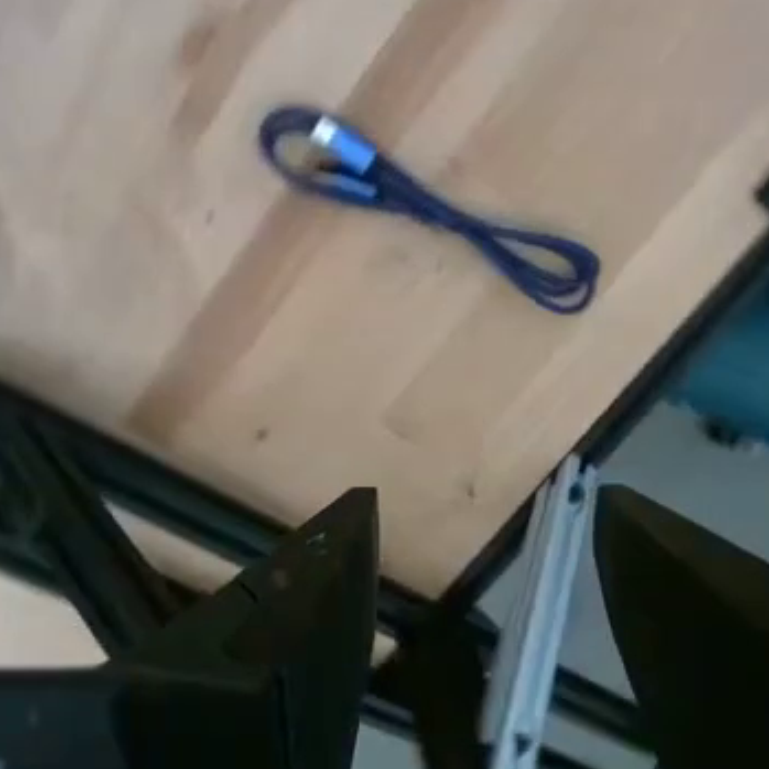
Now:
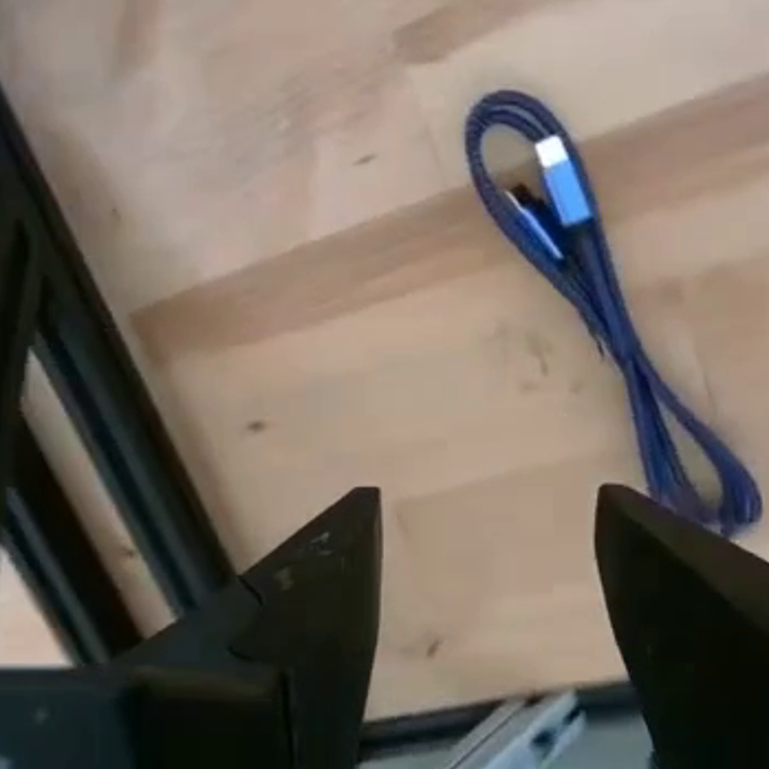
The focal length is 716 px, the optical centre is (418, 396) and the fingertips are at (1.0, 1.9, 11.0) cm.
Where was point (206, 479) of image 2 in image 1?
[253, 496]
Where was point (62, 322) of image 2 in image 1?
[100, 463]
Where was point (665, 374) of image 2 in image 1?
[488, 218]
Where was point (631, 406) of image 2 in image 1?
[482, 252]
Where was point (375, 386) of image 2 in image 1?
[318, 354]
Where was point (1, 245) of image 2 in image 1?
[25, 435]
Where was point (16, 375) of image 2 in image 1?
[115, 527]
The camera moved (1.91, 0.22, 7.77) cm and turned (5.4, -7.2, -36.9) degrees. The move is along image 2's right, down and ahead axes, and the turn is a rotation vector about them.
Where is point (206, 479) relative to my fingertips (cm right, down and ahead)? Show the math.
In image 1: (253, 496)
Lens distortion: small
With the camera's turn undone = (253, 496) rotated by (-5.4, 7.2, 36.9) degrees = (291, 467)
Disparity in x = 291 - 206 = 85 px
Pixels from centre = 291 - 418 = -127 px
Depth = (focal length * move right - pixels from centre * move ahead) / disparity = (716 * 1.91 - (-127) * 7.77) / 85 = (1367.56 - (-986.79)) / 85 = 2354.35 / 85 = 27.7 cm
Right of the camera = (x - centre x) * depth / focal length = (206 - 418) * 27.7 / 716 = -8.2 cm
Down from the camera = (y - centre y) * depth / focal length = (479 - 396) * 27.7 / 716 = 3.2 cm
From the fingertips = (right, down, depth) - fingertips = (-8.2, 3.2, 27.7) - (1.0, 1.9, 11.0) = (-9.2, 1.3, 16.7) cm
Between the fingers? no
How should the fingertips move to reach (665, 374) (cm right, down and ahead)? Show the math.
In image 1: (488, 218)
Lens distortion: small
With the camera's turn undone = (488, 218) rotated by (-5.4, 7.2, 36.9) degrees = (647, 386)
Disparity in x = 647 - 665 = -18 px
Pixels from centre = 647 - 418 = 229 px
Depth = (focal length * move right - pixels from centre * move ahead) / disparity = (716 * 1.91 - 229 * 7.77) / (-18) = (1367.56 - 1779.33) / (-18) = -411.77 / (-18) = 22.9 cm
Right of the camera = (x - centre x) * depth / focal length = (665 - 418) * 22.9 / 716 = 7.9 cm
Down from the camera = (y - centre y) * depth / focal length = (374 - 396) * 22.9 / 716 = -0.7 cm
From the fingertips = (right, down, depth) - fingertips = (7.9, -0.7, 22.9) - (1.0, 1.9, 11.0) = (6.9, -2.6, 11.9) cm
Between the fingers? no
